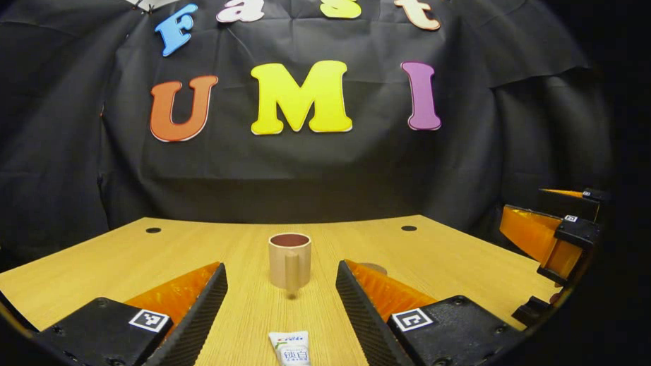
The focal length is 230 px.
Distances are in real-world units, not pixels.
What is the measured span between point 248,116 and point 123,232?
22.64 inches

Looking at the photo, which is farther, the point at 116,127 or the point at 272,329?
the point at 116,127

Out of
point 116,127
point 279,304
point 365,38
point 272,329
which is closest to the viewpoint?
point 272,329

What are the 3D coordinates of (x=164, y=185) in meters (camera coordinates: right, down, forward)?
(-0.544, 0.017, 0.627)

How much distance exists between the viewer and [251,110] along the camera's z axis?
26.40 inches

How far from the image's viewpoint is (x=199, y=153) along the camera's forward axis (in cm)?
64.4

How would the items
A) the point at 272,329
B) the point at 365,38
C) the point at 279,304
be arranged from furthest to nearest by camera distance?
the point at 365,38, the point at 279,304, the point at 272,329

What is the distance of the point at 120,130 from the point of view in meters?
0.55

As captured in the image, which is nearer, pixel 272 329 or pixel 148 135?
pixel 272 329

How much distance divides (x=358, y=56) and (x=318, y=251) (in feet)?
2.46

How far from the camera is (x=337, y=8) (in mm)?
690

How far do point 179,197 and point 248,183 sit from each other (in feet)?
0.84

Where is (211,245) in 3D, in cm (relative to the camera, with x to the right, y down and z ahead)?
(-26.7, 17.5, 47.4)

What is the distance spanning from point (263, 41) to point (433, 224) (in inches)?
36.29

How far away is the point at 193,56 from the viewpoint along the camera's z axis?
63.7cm

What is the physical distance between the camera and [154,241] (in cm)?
42.8

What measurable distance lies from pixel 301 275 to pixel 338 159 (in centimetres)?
45.5

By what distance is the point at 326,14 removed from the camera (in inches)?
27.02

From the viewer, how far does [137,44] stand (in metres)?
0.54

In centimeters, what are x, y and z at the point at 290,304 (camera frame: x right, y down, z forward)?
(-4.3, 20.7, 29.0)

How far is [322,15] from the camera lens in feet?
2.25

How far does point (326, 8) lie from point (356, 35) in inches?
8.22

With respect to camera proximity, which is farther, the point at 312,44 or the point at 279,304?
the point at 312,44
